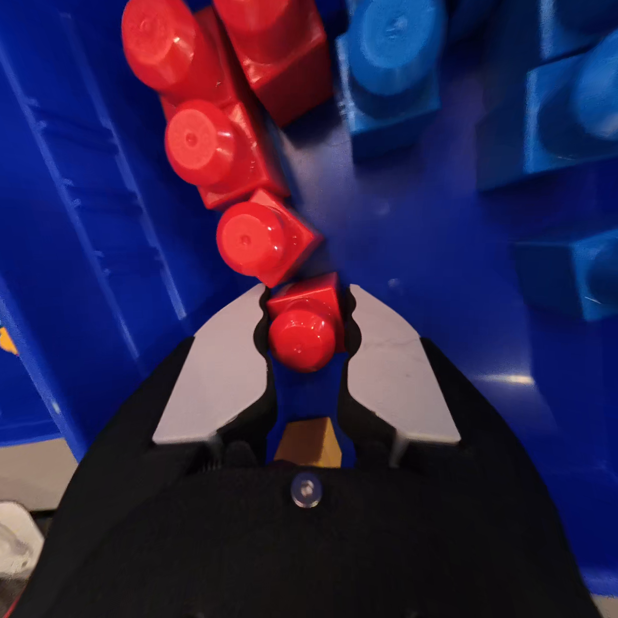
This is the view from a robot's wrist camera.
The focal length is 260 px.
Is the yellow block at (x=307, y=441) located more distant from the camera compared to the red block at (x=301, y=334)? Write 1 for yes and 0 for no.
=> 1
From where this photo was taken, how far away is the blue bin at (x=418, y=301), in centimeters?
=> The depth is 14.5 cm.
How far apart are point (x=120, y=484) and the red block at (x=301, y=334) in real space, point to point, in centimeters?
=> ~6.2 cm
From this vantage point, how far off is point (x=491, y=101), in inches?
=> 4.4 in or so.
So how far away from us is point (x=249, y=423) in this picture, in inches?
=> It's 2.7 in away.
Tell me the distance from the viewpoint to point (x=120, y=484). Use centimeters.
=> That's 5.3 cm.
